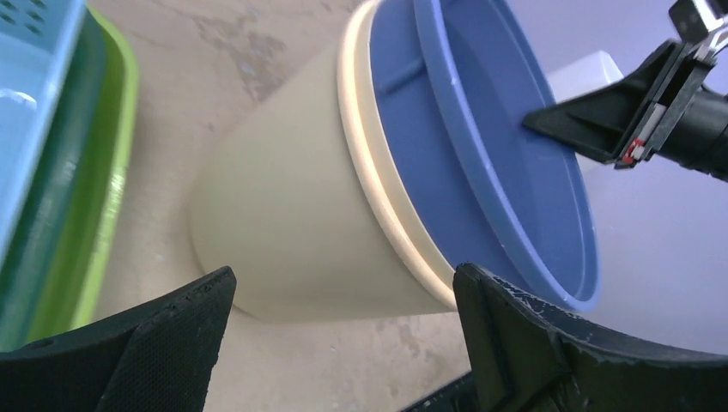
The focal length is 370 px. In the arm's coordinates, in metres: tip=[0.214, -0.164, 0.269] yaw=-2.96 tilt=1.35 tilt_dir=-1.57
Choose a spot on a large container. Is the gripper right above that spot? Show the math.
Large container: pixel (327, 176)
Spot straight below the gripper: (178, 335)
Error right in the picture: about 0.006 m
Error up in the picture: about 0.062 m
Picture right, in the arm's axes = (cos(yaw), sin(yaw)) = (cos(-2.96), sin(-2.96)) = (-0.984, -0.181)
Picture up, in the arm's axes = (-sin(yaw), cos(yaw)) = (0.181, -0.984)
Move = error right * picture right + error up * picture up = 0.006 * (-0.984, -0.181) + 0.062 * (0.181, -0.984) = (0.005, -0.062) m
Goal = tip + move = (0.214, -0.164) + (0.005, -0.062) = (0.219, -0.226) m
Length of the move = sqrt(0.005^2 + (-0.062)^2) = 0.062 m
Lined up (within 0.02 m)? 0.062 >= 0.02, so no
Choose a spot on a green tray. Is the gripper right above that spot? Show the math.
Green tray: pixel (74, 281)
Spot straight below the gripper: (178, 335)
Error right in the picture: about -0.087 m
Error up in the picture: about 0.020 m
Picture right, in the arm's axes = (cos(yaw), sin(yaw)) = (cos(-2.96), sin(-2.96)) = (-0.984, -0.181)
Picture up, in the arm's axes = (-sin(yaw), cos(yaw)) = (0.181, -0.984)
Move = error right * picture right + error up * picture up = -0.087 * (-0.984, -0.181) + 0.020 * (0.181, -0.984) = (0.089, -0.004) m
Goal = tip + move = (0.214, -0.164) + (0.089, -0.004) = (0.303, -0.168) m
Length of the move = sqrt(0.089^2 + (-0.004)^2) = 0.089 m
Lined up (within 0.02 m)? 0.089 >= 0.02, so no
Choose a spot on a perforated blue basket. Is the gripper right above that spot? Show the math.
Perforated blue basket: pixel (39, 21)
Spot straight below the gripper: (178, 335)
Error right in the picture: about -0.158 m
Error up in the picture: about 0.195 m
Picture right, in the arm's axes = (cos(yaw), sin(yaw)) = (cos(-2.96), sin(-2.96)) = (-0.984, -0.181)
Picture up, in the arm's axes = (-sin(yaw), cos(yaw)) = (0.181, -0.984)
Move = error right * picture right + error up * picture up = -0.158 * (-0.984, -0.181) + 0.195 * (0.181, -0.984) = (0.191, -0.163) m
Goal = tip + move = (0.214, -0.164) + (0.191, -0.163) = (0.405, -0.327) m
Length of the move = sqrt(0.191^2 + (-0.163)^2) = 0.251 m
Lined up (within 0.02 m)? 0.251 >= 0.02, so no
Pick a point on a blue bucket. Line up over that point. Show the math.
Blue bucket: pixel (522, 196)
Spot straight below the gripper: (178, 335)
Error right in the picture: about 0.206 m
Error up in the picture: about 0.114 m
Picture right, in the arm's axes = (cos(yaw), sin(yaw)) = (cos(-2.96), sin(-2.96)) = (-0.984, -0.181)
Picture up, in the arm's axes = (-sin(yaw), cos(yaw)) = (0.181, -0.984)
Move = error right * picture right + error up * picture up = 0.206 * (-0.984, -0.181) + 0.114 * (0.181, -0.984) = (-0.182, -0.149) m
Goal = tip + move = (0.214, -0.164) + (-0.182, -0.149) = (0.032, -0.313) m
Length of the move = sqrt((-0.182)^2 + (-0.149)^2) = 0.235 m
Already lined up (within 0.02 m)? 0.235 >= 0.02, so no
